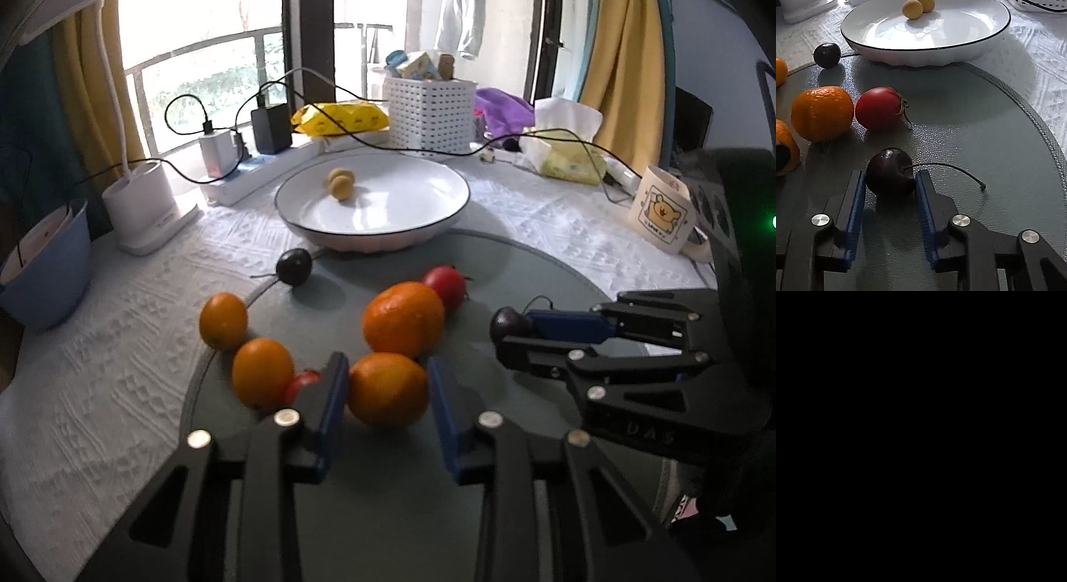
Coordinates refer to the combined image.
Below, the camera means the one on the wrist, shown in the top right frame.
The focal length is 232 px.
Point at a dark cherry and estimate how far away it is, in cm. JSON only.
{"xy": [890, 176], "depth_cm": 11.4}
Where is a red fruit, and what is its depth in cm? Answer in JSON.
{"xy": [879, 108], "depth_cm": 14.5}
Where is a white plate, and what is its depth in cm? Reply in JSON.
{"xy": [967, 28], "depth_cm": 22.5}
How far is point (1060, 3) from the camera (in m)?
0.226
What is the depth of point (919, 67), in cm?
20.1
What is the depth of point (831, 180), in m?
0.142
